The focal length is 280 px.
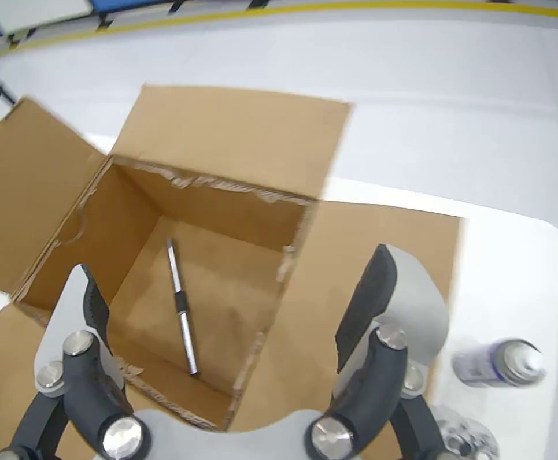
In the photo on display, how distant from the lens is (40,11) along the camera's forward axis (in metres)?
2.13

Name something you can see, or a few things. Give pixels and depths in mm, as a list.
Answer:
- blue-and-white spray can (501,364): 271 mm
- open brown cardboard box (237,133): 335 mm

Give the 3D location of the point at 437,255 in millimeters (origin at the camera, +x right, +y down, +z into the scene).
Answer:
(134, 24, 256)

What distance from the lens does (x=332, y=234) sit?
276 mm

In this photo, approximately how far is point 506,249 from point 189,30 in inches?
92.95

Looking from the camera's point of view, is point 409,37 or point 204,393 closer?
point 204,393

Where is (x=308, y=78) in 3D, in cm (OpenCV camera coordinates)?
(15.8, -82.8, 159.0)

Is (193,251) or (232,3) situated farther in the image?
(232,3)

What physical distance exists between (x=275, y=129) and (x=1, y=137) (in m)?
0.32

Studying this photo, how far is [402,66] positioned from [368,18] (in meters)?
0.50

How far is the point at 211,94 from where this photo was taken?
36.4cm

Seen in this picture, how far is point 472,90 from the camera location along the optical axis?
1.42 meters

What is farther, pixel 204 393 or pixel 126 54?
pixel 126 54

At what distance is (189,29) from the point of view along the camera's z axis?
198.1cm

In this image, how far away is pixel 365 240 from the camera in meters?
0.27

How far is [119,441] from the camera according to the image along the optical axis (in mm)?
52

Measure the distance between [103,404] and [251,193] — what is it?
27.0 cm

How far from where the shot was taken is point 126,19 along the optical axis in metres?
2.20
